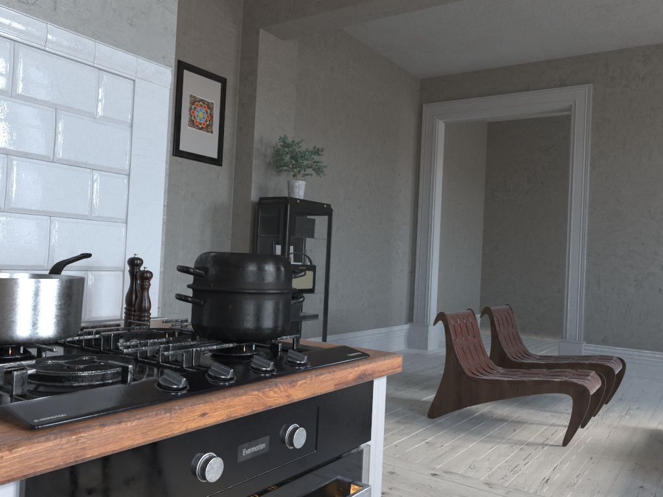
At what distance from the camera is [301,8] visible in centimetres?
418

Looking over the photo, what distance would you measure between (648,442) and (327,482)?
3265 mm

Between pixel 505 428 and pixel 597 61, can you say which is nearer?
pixel 505 428

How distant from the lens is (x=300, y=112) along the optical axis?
5.15 meters

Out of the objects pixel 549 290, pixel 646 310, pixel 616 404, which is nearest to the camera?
pixel 616 404

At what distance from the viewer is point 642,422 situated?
13.1ft

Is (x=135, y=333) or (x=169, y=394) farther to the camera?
(x=135, y=333)

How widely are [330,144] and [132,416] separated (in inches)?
200

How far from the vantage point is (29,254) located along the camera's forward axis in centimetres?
123

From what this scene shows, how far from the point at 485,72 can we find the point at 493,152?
2505mm

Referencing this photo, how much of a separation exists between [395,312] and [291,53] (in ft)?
10.7

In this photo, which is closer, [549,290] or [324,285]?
[324,285]

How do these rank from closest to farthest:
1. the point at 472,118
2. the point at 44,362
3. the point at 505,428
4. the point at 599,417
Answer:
1. the point at 44,362
2. the point at 505,428
3. the point at 599,417
4. the point at 472,118

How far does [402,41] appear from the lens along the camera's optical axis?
5.90m

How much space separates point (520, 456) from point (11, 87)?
9.60ft

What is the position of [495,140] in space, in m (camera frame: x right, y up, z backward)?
(2.17, 1.69, -8.94)

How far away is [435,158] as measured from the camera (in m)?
6.89

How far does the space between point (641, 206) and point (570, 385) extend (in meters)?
3.04

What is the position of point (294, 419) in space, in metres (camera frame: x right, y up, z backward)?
(-0.09, -0.26, -0.87)

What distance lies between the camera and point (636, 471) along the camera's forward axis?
9.81 ft

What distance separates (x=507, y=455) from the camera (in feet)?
10.3

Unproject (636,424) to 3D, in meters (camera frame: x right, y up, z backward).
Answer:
(1.92, -1.20, -3.92)

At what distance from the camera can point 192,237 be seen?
4161 millimetres
